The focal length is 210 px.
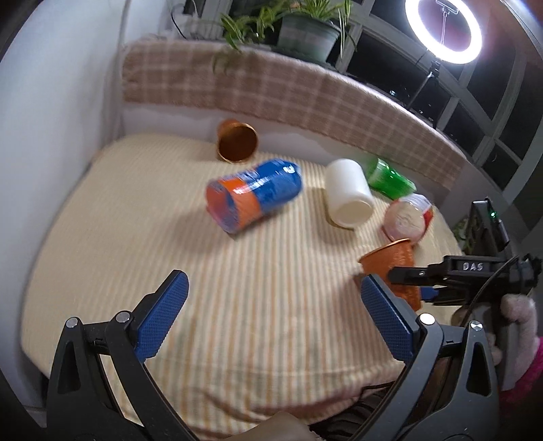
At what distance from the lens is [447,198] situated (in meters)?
0.55

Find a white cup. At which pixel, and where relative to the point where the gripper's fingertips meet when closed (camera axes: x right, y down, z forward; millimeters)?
(347, 193), offset (103, -64, 144)

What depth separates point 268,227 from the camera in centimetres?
27.4

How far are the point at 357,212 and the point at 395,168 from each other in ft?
0.94

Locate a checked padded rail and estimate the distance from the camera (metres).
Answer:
[288,88], 0.337 metres

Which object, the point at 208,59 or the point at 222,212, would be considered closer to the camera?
the point at 222,212

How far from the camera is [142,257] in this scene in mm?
191

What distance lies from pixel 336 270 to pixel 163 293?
0.720 feet

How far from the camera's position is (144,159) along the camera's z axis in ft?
0.99

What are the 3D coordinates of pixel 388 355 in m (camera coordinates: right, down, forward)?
(0.140, 0.169, 0.180)

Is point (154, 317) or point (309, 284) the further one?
point (309, 284)

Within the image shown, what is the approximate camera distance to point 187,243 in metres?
0.22

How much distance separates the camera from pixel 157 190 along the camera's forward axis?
26.3 cm

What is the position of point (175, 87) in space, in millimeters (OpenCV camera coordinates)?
(-186, -245, 316)

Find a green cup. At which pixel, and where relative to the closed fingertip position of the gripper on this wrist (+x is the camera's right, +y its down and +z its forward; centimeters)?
(389, 178), offset (25.3, -11.4, 26.8)

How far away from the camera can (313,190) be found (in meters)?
0.36

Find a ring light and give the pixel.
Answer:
[443,29]

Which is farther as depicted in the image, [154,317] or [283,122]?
[283,122]

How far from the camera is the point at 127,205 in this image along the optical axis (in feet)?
0.75

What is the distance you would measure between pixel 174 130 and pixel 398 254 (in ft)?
1.49

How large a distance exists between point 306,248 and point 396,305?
19.4 cm

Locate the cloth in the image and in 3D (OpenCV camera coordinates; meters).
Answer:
[238, 271], at (-0.037, 0.061, 0.217)
